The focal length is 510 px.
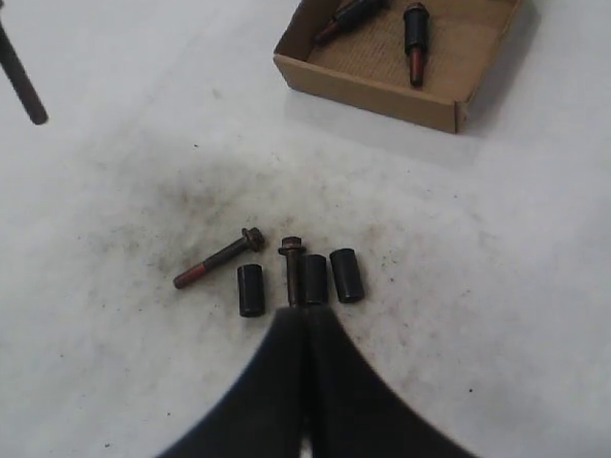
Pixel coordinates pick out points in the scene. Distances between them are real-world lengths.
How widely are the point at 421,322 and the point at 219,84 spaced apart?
27.5 cm

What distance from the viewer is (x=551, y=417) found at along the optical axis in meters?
0.291

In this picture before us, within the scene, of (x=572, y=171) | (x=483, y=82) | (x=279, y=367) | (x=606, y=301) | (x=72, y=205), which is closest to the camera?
(x=279, y=367)

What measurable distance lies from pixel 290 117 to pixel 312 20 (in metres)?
0.087

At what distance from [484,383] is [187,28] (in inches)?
16.15

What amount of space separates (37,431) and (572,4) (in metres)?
0.511

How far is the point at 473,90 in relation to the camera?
0.347 m

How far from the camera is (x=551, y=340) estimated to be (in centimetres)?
30.5

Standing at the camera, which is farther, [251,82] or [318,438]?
[251,82]

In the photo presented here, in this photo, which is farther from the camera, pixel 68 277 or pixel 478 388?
pixel 68 277

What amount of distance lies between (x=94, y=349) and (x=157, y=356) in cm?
5.4

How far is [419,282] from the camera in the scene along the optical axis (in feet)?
1.111

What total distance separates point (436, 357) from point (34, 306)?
1.031 ft

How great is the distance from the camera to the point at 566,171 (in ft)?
1.116

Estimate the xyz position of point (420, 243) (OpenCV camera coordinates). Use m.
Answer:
(0.079, 0.010, 0.348)

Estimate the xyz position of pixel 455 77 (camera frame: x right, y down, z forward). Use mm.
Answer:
(116, -117, 388)

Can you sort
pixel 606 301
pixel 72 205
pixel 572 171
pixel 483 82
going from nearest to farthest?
pixel 606 301 → pixel 572 171 → pixel 483 82 → pixel 72 205

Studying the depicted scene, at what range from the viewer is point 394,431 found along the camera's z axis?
0.070 metres

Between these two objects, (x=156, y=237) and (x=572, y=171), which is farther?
(x=156, y=237)

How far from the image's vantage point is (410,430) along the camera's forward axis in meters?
0.071

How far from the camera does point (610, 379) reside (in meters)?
0.290

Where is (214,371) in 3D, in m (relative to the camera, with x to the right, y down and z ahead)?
(-0.063, 0.098, 0.354)

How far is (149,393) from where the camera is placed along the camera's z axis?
0.361 metres
